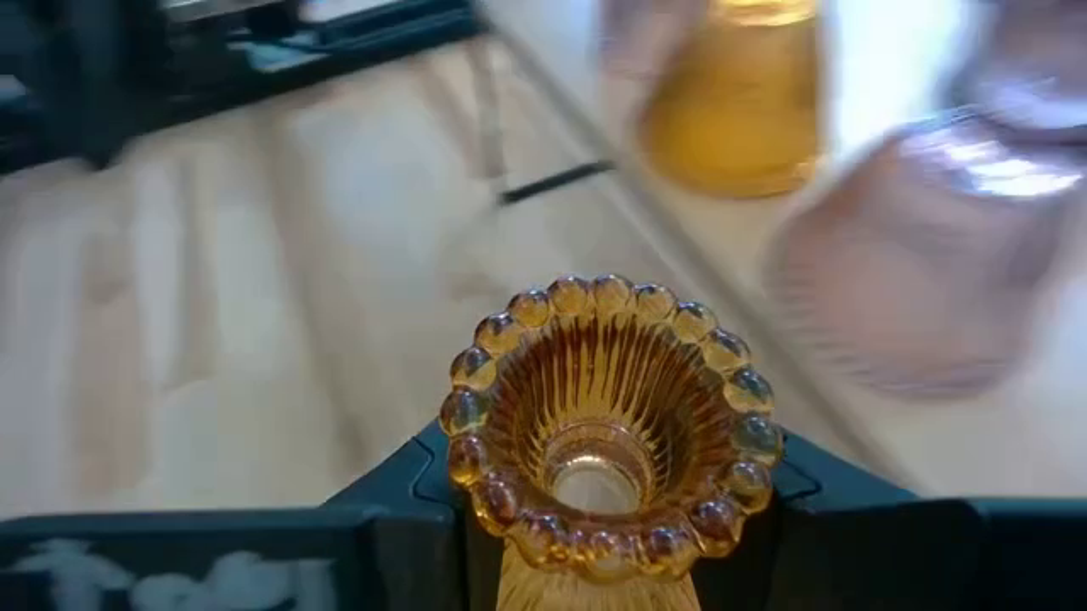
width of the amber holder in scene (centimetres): 3.9
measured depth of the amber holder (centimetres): 8.3
